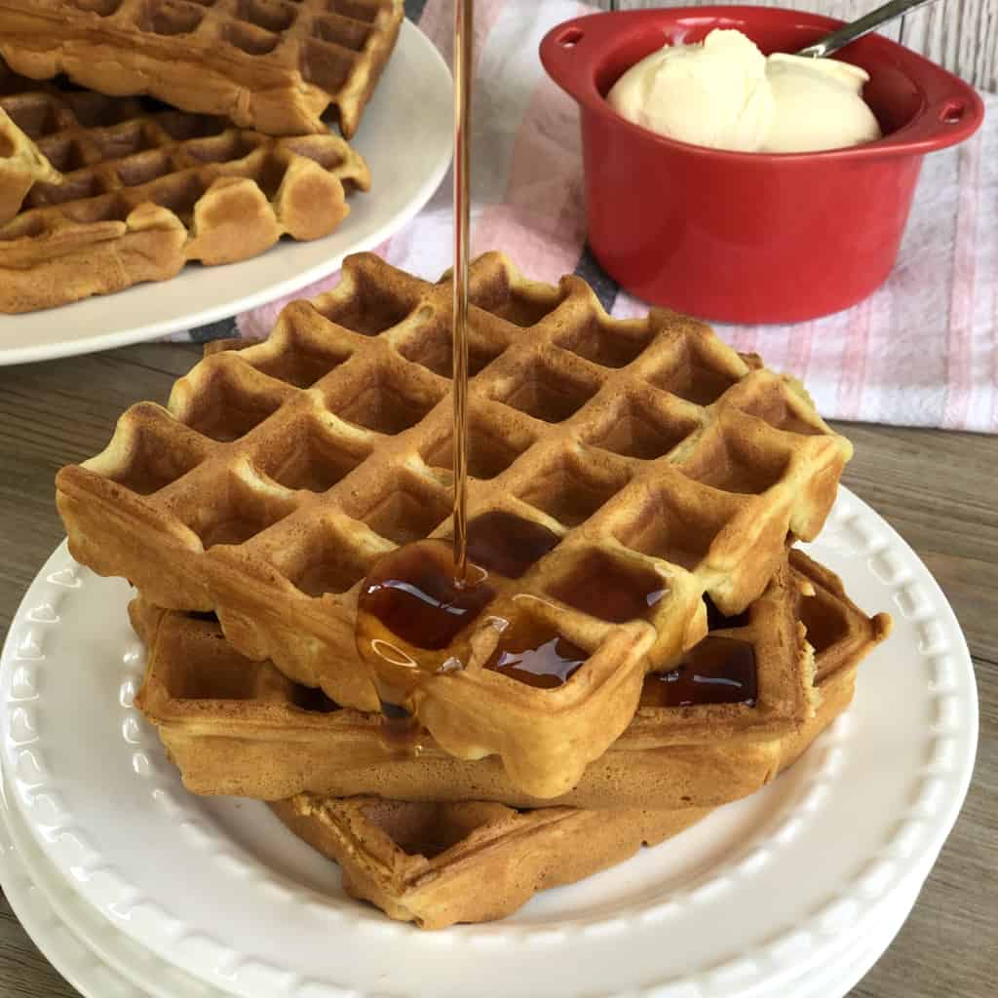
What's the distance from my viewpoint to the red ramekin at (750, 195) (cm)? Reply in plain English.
Along the camera's viewing axis, the red ramekin at (750, 195) is 59.4 cm out.
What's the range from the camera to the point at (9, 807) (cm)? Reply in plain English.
The camera sees the point at (9, 807) at a depth of 45.8 cm.
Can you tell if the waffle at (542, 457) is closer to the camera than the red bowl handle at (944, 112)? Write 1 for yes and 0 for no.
1
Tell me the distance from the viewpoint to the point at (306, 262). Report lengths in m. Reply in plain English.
The point at (306, 262) lies at roughly 0.587 m from the camera.
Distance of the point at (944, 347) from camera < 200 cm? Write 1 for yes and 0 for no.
1
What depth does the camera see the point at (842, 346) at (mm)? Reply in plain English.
Measured from the camera, the point at (842, 346) is 625 mm away.
